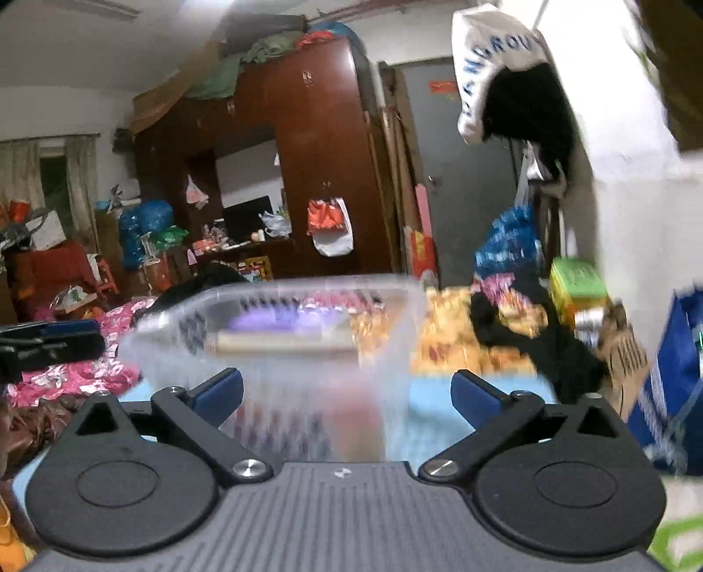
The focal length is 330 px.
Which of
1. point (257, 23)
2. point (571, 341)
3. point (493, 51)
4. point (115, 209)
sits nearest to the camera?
point (571, 341)

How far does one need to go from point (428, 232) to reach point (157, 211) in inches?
101.55

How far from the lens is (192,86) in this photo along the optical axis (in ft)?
8.173

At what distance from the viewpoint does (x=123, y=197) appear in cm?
301.0

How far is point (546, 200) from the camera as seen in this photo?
1335 mm

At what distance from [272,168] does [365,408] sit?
3.231 metres

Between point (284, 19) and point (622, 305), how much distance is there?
10.772ft

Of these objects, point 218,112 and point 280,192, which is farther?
point 280,192

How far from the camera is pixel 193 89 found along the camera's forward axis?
2476 mm

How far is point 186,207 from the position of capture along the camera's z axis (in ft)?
9.700

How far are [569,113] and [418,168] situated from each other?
169.5 cm

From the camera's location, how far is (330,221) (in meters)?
2.467

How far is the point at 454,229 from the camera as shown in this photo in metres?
2.560

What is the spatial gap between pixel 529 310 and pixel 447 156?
1.836 m

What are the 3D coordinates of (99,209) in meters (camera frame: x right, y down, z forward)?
(-2.790, -0.936, 2.817)

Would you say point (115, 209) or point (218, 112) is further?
point (115, 209)

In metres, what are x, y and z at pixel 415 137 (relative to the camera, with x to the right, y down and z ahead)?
(0.556, -1.274, 2.430)

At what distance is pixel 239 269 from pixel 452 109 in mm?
2336

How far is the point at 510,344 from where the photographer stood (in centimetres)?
85.8

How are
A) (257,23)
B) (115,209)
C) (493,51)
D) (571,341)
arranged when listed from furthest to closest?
(115,209), (257,23), (493,51), (571,341)

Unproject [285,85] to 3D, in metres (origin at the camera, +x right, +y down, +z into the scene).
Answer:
(-0.515, -1.706, 2.279)

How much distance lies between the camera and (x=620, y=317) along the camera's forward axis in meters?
0.710
